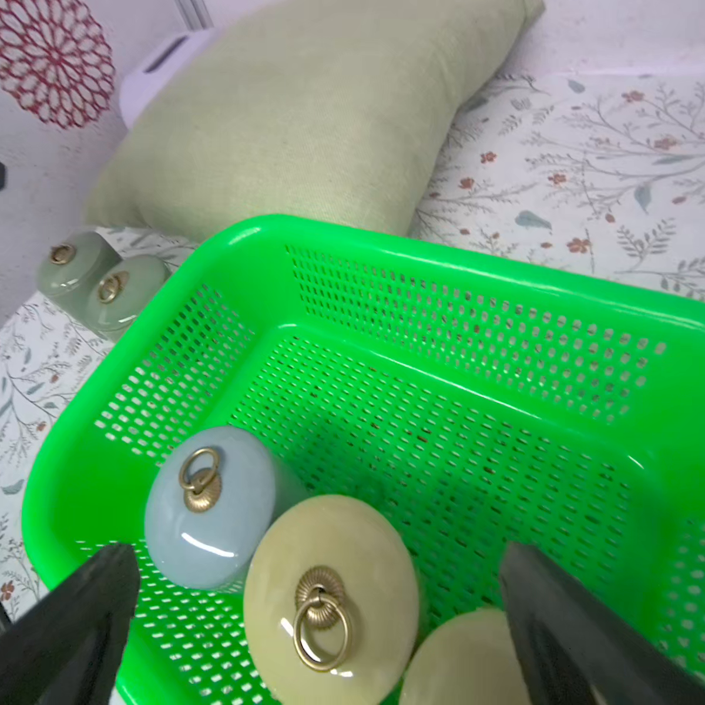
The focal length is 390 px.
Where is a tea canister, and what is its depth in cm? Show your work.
Location: (332, 596)
Edge pixels: (244, 600), (419, 600)
Span in the image = 419 − 244 = 175 px
Real span ≈ 7.9 cm
Distance = focal length × real span ÷ span in the image = 390 × 7.9 ÷ 175 = 17.6 cm
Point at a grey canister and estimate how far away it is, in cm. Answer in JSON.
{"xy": [78, 262], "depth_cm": 39.6}
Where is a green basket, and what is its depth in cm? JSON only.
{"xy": [587, 417], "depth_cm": 24.7}
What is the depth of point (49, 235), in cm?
62.7
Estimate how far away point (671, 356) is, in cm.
19.2
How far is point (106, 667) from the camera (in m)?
0.084
